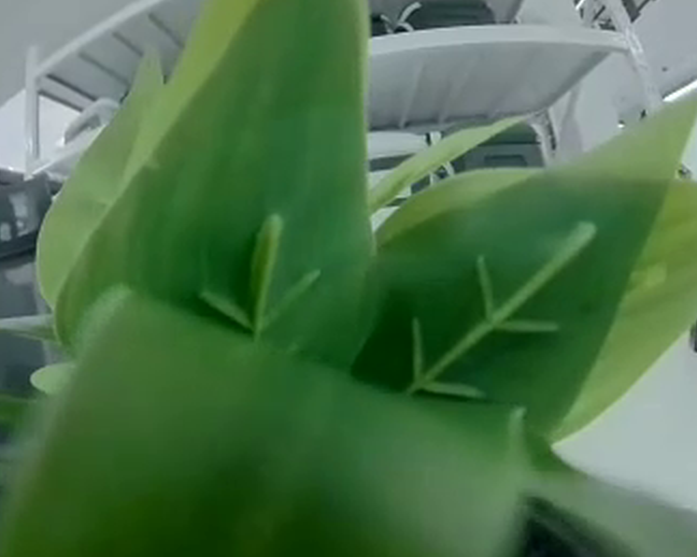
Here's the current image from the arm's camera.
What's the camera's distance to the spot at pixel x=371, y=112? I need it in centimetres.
That's 115.0 cm.
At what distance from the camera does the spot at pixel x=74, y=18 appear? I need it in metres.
Roughly 1.301 m.
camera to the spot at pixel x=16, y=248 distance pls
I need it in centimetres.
39.4 cm.
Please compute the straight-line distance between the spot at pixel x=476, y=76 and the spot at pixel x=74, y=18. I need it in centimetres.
About 235.5 cm, straight-line.
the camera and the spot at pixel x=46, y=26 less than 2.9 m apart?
yes
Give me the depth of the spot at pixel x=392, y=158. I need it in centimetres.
Depth: 91.1 cm.
